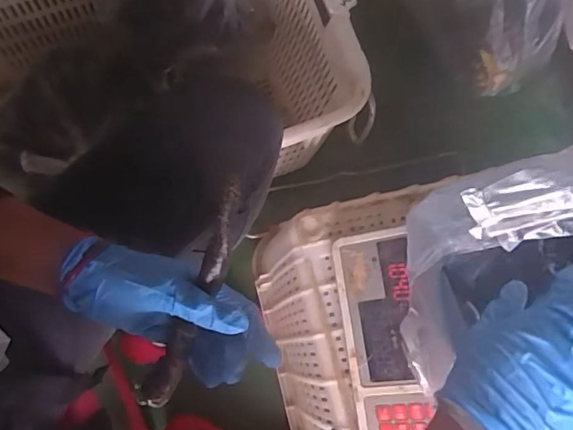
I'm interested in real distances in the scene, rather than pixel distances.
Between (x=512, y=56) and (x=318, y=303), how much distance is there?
627 mm

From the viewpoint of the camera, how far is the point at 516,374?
1.083 feet

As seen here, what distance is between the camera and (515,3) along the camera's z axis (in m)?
0.890

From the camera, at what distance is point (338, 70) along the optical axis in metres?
0.741

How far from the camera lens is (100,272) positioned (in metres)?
0.354

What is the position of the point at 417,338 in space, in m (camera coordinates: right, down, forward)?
(0.103, 0.097, 0.401)

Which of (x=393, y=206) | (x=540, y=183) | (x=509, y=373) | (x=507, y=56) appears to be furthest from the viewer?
(x=507, y=56)

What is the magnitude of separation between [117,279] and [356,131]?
490 mm

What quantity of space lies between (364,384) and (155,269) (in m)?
0.307

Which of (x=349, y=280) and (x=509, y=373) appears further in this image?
(x=349, y=280)

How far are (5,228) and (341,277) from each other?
368mm

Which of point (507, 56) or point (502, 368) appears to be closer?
point (502, 368)

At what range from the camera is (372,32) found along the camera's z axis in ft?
3.559

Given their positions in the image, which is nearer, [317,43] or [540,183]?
[540,183]

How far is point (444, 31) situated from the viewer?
976 millimetres

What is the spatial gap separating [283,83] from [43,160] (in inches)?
17.82

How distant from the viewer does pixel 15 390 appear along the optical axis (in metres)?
0.421

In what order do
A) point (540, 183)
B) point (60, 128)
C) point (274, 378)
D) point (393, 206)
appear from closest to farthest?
1. point (540, 183)
2. point (393, 206)
3. point (60, 128)
4. point (274, 378)

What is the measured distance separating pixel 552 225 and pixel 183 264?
24.8cm

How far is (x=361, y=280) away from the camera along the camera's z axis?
58.0cm

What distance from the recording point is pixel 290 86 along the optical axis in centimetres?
92.9

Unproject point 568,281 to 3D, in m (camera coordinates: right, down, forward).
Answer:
(0.195, 0.046, 0.363)

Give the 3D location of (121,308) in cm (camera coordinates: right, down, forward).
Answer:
(-12.3, 7.0, 36.0)
